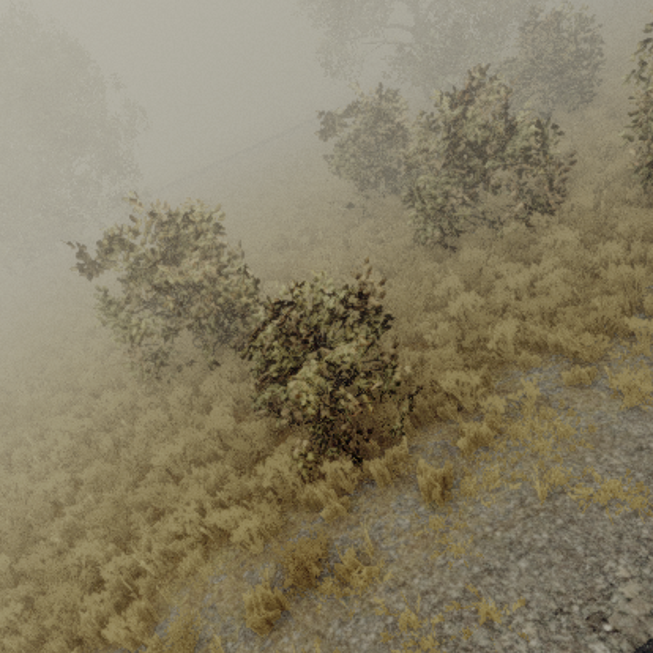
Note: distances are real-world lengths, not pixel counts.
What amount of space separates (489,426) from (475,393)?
3.24ft

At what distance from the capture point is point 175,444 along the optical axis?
7.93m

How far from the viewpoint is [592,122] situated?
17417 millimetres

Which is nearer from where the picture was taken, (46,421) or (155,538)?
(155,538)

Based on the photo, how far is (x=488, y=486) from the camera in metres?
5.86

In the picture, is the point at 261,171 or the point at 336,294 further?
the point at 261,171

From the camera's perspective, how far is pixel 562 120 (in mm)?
17547

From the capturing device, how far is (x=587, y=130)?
16.0 meters

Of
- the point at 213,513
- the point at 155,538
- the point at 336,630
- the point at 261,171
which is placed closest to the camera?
the point at 336,630

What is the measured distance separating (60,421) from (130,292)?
11.9 ft

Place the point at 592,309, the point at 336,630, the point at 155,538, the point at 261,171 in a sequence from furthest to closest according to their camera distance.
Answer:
the point at 261,171, the point at 592,309, the point at 155,538, the point at 336,630

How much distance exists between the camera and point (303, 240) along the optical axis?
16.6 metres

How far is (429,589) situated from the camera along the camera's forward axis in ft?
16.1

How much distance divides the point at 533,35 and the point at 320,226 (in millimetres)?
9208

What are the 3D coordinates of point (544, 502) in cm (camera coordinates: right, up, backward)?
(230, -190, -546)

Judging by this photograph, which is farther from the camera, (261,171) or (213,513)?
(261,171)

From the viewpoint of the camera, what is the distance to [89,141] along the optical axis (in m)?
26.4

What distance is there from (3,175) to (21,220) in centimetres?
379

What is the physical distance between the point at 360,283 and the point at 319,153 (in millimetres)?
25964

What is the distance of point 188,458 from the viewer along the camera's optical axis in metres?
8.12

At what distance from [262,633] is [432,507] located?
236 cm

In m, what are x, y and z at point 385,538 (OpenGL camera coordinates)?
(0.66, -2.43, -5.61)

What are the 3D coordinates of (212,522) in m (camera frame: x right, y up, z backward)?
(-1.52, -2.61, -6.31)
